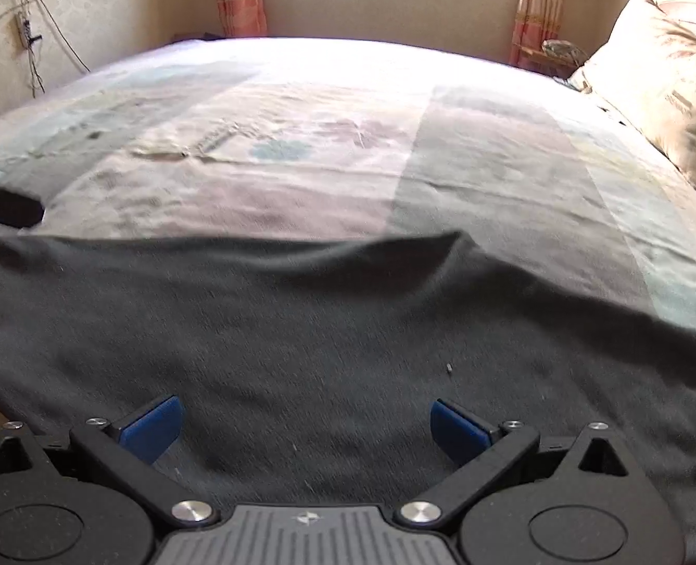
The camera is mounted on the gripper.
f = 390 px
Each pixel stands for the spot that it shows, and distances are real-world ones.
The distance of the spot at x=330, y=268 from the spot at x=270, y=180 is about 16 cm.
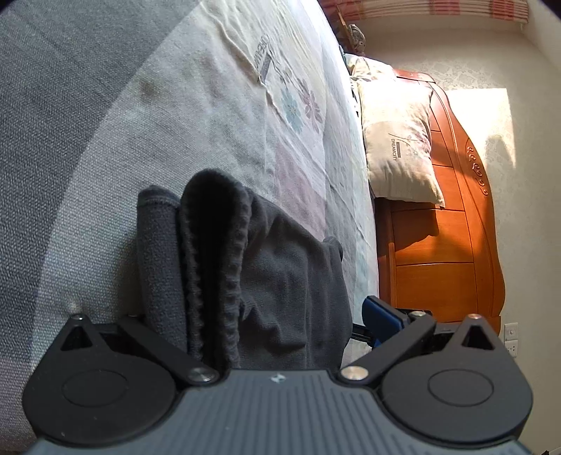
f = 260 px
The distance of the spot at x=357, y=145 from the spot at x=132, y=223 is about 92 cm.
